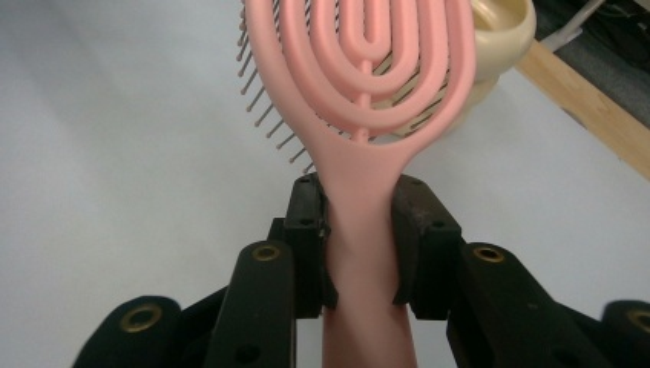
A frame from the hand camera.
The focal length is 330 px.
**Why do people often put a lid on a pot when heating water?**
A lid traps heat and steam, so the water boils faster and uses less energy.

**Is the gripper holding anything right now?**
Yes, it is holding a hairbrush by its handle.

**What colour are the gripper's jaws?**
The gripper's jaws are black.

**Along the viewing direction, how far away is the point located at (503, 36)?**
18.2 cm.

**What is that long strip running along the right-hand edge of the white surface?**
It looks like a light wooden strip or edging.

